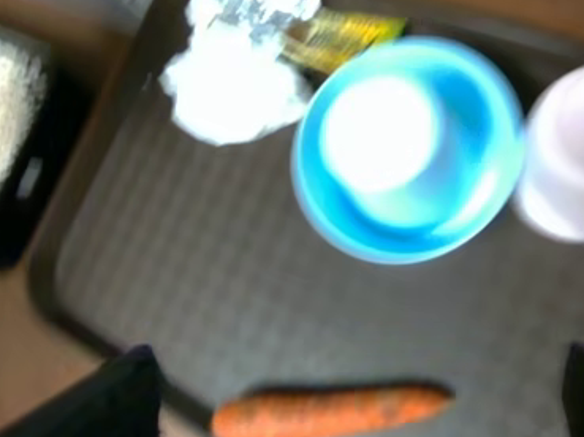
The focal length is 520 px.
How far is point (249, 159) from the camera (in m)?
0.350
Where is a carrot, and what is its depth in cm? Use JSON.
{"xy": [271, 420], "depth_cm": 28.2}
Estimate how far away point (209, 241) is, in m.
0.345
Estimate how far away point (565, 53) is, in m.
0.302
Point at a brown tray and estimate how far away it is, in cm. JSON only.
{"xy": [184, 263], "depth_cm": 34.8}
